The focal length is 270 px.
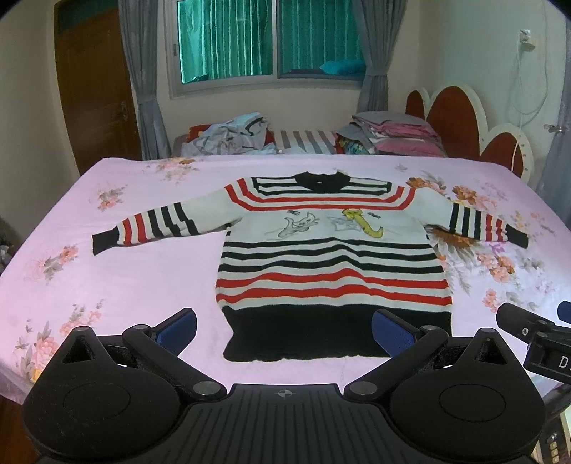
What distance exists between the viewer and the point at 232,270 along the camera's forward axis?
45.6cm

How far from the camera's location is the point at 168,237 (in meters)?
0.527

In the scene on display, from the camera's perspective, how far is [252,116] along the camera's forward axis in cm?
164.3

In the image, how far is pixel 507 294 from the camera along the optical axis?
378 millimetres

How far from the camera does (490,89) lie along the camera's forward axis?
95.5 centimetres

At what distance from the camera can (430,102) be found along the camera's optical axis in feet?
4.953

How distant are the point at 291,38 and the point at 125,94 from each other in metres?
1.370

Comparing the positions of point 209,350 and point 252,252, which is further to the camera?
point 252,252

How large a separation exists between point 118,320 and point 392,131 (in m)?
1.411

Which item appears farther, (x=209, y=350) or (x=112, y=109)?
(x=112, y=109)

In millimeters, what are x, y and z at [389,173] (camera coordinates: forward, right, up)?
(776, 323, 235)

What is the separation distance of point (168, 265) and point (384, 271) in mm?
393

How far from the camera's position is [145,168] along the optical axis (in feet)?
2.596

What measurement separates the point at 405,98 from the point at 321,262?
208.2 centimetres

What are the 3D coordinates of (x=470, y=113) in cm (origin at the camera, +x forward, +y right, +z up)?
(112.4, 106.5, 77.9)

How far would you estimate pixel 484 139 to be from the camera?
3.509ft

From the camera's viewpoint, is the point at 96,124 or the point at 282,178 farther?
the point at 96,124

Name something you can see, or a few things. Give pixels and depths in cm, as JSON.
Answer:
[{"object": "pink bedspread", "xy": [118, 285], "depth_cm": 41.5}, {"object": "sweater", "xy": [331, 260], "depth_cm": 46.6}]
